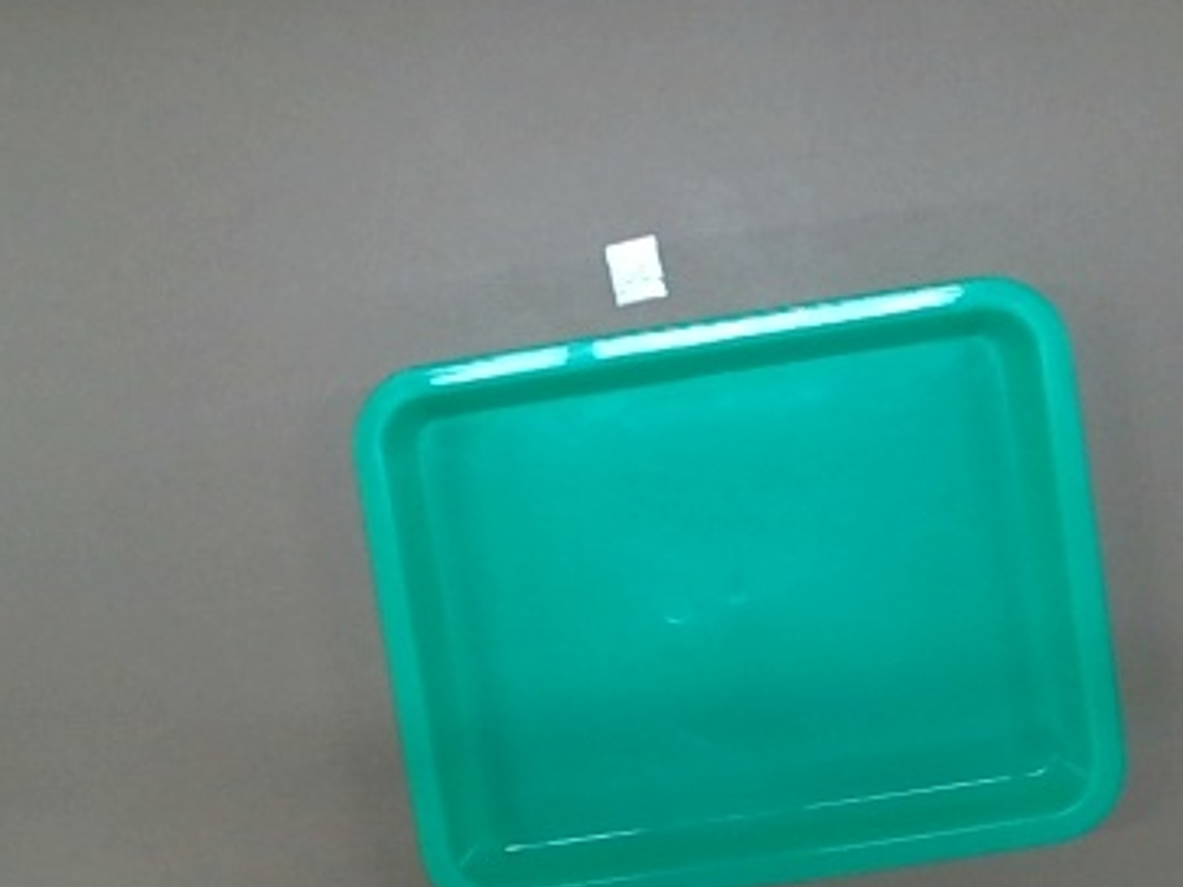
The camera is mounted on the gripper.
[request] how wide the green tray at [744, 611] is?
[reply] About 334 millimeters
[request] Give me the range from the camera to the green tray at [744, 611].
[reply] About 617 millimeters
